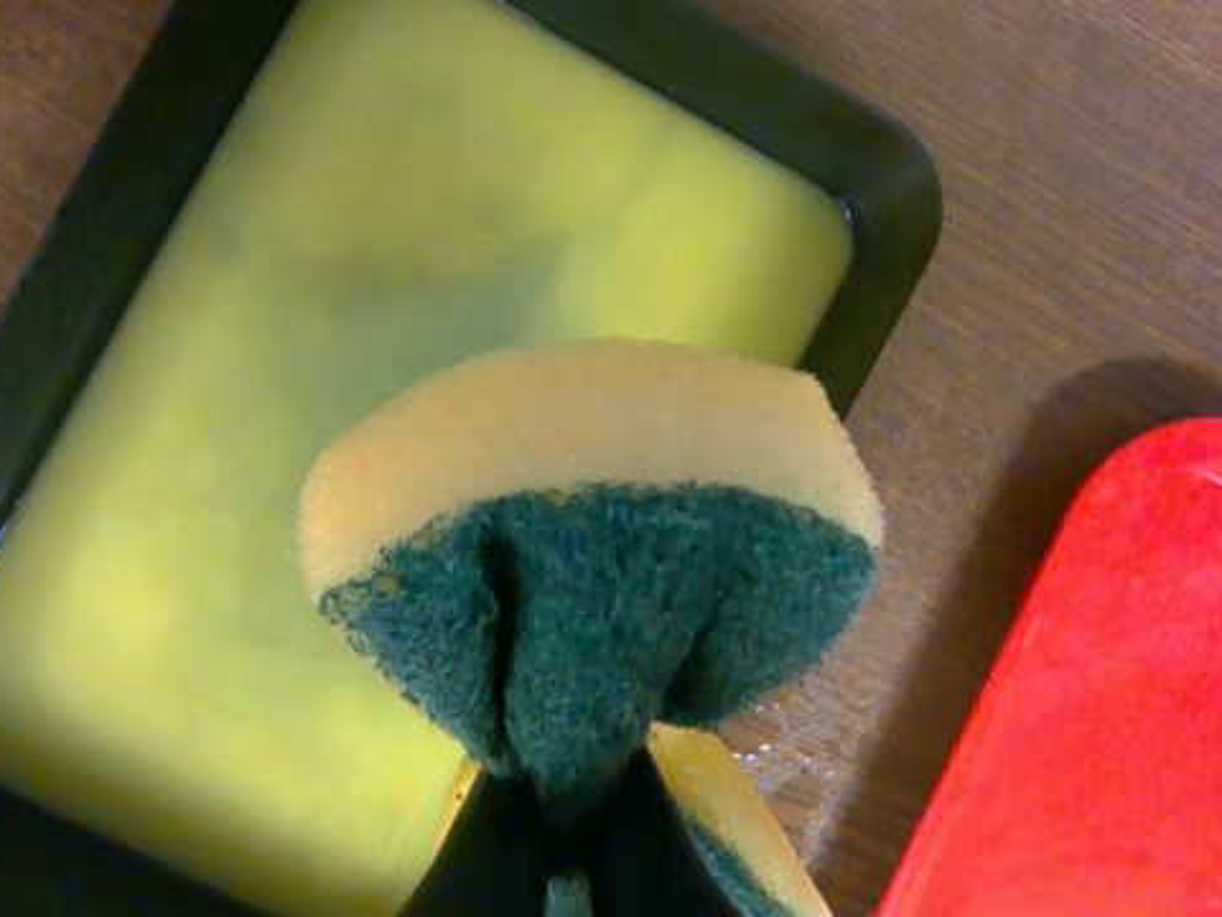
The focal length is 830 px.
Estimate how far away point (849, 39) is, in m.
0.246
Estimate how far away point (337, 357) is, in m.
0.231
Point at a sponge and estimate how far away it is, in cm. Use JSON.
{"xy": [589, 526], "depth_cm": 6.2}
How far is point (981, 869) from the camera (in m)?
0.249
